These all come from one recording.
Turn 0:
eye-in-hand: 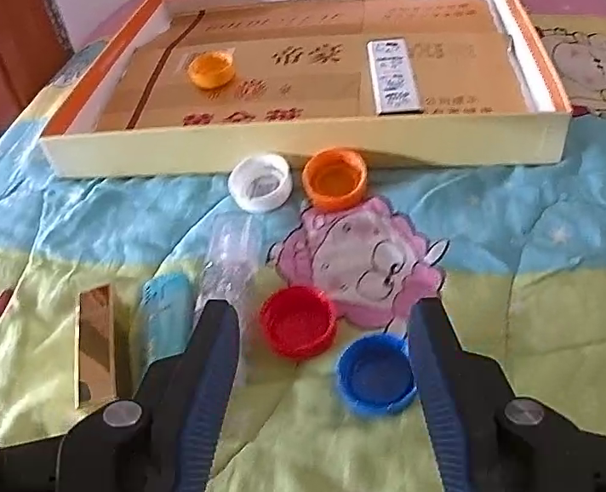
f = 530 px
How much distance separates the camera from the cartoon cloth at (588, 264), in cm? 21.0
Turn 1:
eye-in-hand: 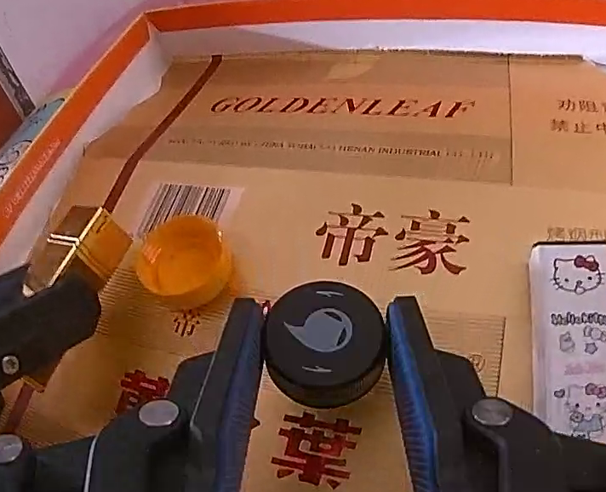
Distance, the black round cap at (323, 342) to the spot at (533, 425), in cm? 5.4
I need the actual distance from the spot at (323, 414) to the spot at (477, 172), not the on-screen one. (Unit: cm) 9.7
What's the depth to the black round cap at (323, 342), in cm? 11.8
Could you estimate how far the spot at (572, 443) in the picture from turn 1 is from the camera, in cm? 7.4
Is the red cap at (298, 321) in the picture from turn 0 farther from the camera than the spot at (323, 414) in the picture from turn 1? Yes.
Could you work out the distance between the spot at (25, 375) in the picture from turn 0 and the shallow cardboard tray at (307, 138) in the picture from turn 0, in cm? 18.3
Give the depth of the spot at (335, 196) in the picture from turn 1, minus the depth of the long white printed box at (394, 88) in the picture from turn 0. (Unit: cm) -11.2
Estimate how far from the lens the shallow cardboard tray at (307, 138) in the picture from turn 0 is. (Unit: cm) 26.0
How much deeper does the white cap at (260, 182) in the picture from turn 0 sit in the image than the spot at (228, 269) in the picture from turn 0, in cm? 5.0
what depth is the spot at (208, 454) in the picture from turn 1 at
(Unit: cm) 7.9
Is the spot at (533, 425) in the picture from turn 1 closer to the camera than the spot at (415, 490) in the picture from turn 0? Yes.
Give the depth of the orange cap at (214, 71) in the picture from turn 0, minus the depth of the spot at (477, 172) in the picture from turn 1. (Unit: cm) 17.2
